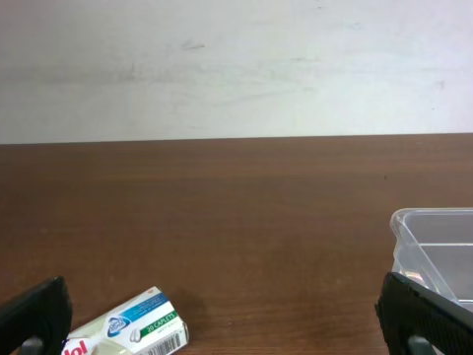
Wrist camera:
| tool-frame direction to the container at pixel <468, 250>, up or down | down |
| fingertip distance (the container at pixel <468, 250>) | 0.264m |
